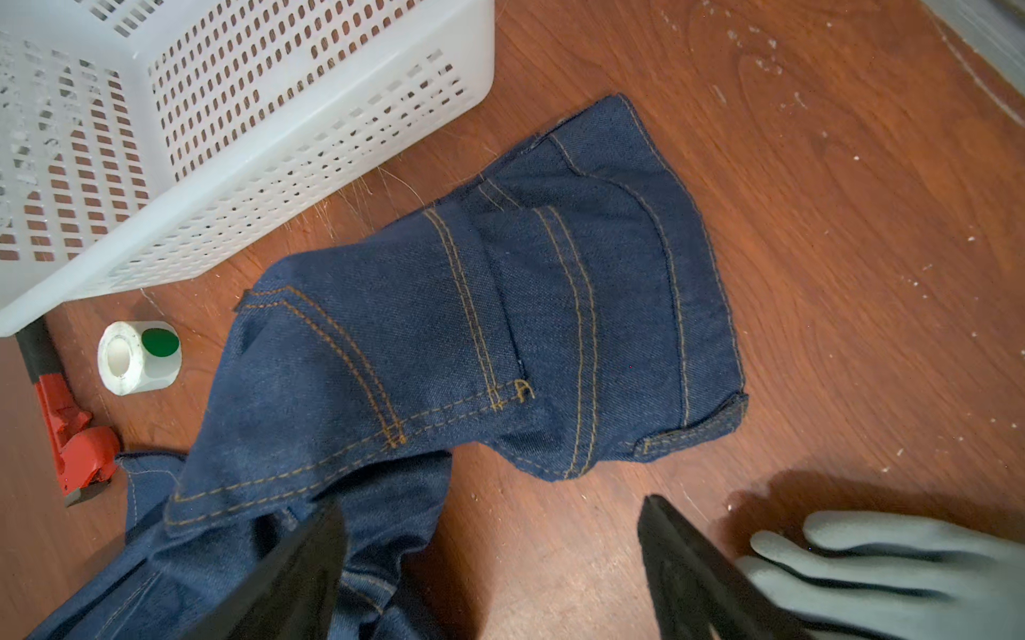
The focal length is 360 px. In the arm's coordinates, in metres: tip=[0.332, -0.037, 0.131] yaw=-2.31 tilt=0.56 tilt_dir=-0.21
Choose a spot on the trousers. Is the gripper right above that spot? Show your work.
Trousers: pixel (525, 323)
Going straight down, the gripper lands at: (533, 444)
Offset right in the picture ≈ -0.001 m
Offset up in the picture ≈ 0.047 m
Picture right, in the arm's axes = (cos(yaw), sin(yaw)) = (cos(-2.31), sin(-2.31)) = (-0.674, -0.739)
Picture up, in the arm's axes = (-sin(yaw), cos(yaw)) = (0.739, -0.674)
Move = offset right × picture right + offset up × picture up = -0.001 × (-0.674, -0.739) + 0.047 × (0.739, -0.674) = (0.035, -0.031) m
Goal = tip + move = (0.332, -0.037) + (0.035, -0.031) = (0.367, -0.068) m
Distance to move = √(0.035² + (-0.031)²) = 0.047 m
Lined up (within 0.02 m)? 0.047 ≥ 0.02, so no
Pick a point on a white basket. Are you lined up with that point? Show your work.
White basket: pixel (208, 112)
Going straight down, the gripper lands at: (533, 444)
Offset right in the picture ≈ -0.276 m
Offset up in the picture ≈ 0.205 m
Picture right, in the arm's axes = (cos(yaw), sin(yaw)) = (cos(-2.31), sin(-2.31)) = (-0.674, -0.739)
Picture up, in the arm's axes = (-sin(yaw), cos(yaw)) = (0.739, -0.674)
Move = offset right × picture right + offset up × picture up = -0.276 × (-0.674, -0.739) + 0.205 × (0.739, -0.674) = (0.338, 0.066) m
Goal = tip + move = (0.332, -0.037) + (0.338, 0.066) = (0.670, 0.029) m
Distance to move = √(0.338² + 0.066²) = 0.344 m
Lined up (within 0.02 m)? 0.344 ≥ 0.02, so no
